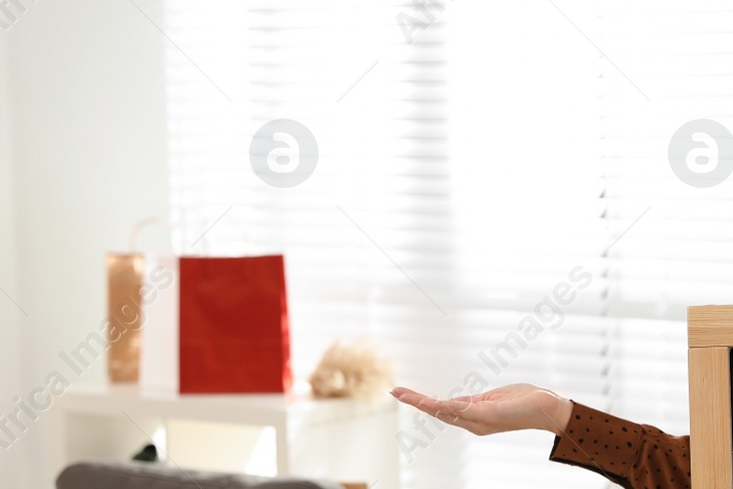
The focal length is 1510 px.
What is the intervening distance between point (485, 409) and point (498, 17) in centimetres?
274

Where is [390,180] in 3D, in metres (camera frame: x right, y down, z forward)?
(0.07, -0.19, 4.59)

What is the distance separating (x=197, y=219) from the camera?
16.7 feet

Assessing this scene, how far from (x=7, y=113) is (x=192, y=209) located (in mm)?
827

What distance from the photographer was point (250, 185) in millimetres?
4938

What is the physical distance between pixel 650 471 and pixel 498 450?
2633 millimetres

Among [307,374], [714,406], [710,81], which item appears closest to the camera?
[714,406]

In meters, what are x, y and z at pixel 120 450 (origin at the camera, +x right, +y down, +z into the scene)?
(-0.76, 0.64, 4.72)

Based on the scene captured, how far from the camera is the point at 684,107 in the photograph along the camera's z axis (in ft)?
12.9

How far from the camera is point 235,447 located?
464 cm

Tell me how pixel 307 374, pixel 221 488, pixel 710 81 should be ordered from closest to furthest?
pixel 221 488 → pixel 710 81 → pixel 307 374

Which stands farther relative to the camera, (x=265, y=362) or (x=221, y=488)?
(x=265, y=362)

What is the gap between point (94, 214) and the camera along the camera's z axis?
17.5ft

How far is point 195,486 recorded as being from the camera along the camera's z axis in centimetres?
325

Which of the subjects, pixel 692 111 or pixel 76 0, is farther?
pixel 76 0

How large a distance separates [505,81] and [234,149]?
3.51 ft

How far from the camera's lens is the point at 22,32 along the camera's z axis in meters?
5.41

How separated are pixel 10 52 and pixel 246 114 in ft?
3.34

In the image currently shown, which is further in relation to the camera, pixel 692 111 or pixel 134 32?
pixel 134 32

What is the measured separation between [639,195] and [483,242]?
54 centimetres

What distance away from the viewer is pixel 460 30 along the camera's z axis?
4402 mm

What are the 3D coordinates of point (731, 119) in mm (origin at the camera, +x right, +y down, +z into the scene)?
(940, -323, 3867)

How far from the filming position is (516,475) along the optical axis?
4311mm
